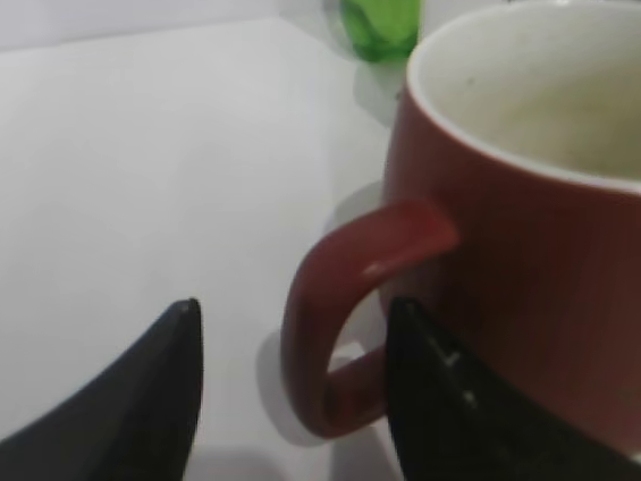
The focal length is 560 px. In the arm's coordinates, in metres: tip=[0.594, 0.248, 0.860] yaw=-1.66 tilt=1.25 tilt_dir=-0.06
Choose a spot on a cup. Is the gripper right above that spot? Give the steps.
Cup: pixel (506, 225)
Going straight down, the gripper lands at: (291, 354)
Gap right in the picture ≈ 0.038 m
Gap up in the picture ≈ -0.001 m
Picture right, in the arm's axes = (cos(yaw), sin(yaw)) = (cos(-1.66), sin(-1.66)) = (-0.089, -0.996)
Picture up, in the arm's axes = (-sin(yaw), cos(yaw)) = (0.996, -0.089)
Move = gap right · picture right + gap up · picture up = 0.038 · (-0.089, -0.996) + (-0.001) · (0.996, -0.089) = (-0.004, -0.038) m
New position = tip + move = (0.594, 0.248) + (-0.004, -0.038) = (0.590, 0.210) m
Length of the move = √((-0.004)² + (-0.038)²) = 0.038 m
Lined up (within 0.02 m)? 0.038 ≥ 0.02, so no
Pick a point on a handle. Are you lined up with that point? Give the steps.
Handle: pixel (395, 237)
Going straight down, the gripper lands at: (291, 354)
Gap right in the picture ≈ 0.021 m
Gap up in the picture ≈ 0.003 m
Picture right, in the arm's axes = (cos(yaw), sin(yaw)) = (cos(-1.66), sin(-1.66)) = (-0.089, -0.996)
Picture up, in the arm's axes = (-sin(yaw), cos(yaw)) = (0.996, -0.089)
Move = gap right · picture right + gap up · picture up = 0.021 · (-0.089, -0.996) + 0.003 · (0.996, -0.089) = (0.001, -0.021) m
New position = tip + move = (0.594, 0.248) + (0.001, -0.021) = (0.595, 0.227) m
Length of the move = √(0.001² + (-0.021)²) = 0.021 m
Lined up (within 0.02 m)? 0.021 ≥ 0.02, so no
